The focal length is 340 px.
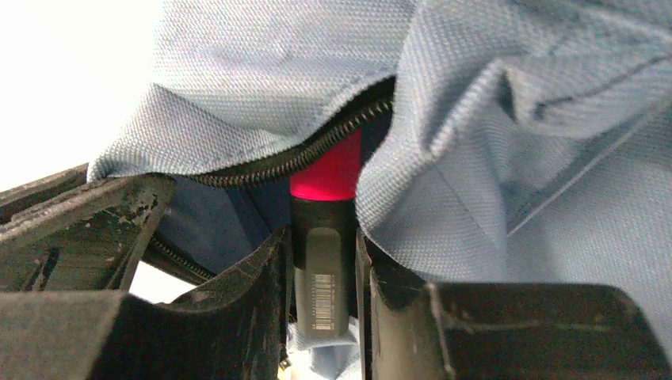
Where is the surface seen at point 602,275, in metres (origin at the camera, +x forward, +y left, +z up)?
(0.090, -0.069, -0.023)

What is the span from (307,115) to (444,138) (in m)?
0.032

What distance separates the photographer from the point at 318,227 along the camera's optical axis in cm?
12.5

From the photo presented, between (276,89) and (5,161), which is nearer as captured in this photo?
(276,89)

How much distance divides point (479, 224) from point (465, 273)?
15 millimetres

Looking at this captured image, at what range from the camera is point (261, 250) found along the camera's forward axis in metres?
0.108

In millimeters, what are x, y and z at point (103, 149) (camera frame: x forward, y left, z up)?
(97, 68, 11)

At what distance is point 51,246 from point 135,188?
0.026 meters

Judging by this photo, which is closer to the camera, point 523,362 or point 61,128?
point 523,362

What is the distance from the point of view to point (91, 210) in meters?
0.096

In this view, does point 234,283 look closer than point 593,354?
No

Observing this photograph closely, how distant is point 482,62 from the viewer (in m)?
0.056

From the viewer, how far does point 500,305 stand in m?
0.032

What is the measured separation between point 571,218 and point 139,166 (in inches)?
4.60

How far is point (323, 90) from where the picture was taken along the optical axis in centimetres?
7.2

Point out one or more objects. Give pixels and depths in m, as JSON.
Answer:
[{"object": "open zip", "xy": [293, 154], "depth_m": 0.090}, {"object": "black marker", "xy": [323, 269], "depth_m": 0.131}]

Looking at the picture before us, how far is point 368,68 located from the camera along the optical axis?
0.068 metres

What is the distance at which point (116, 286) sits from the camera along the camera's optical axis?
110 millimetres
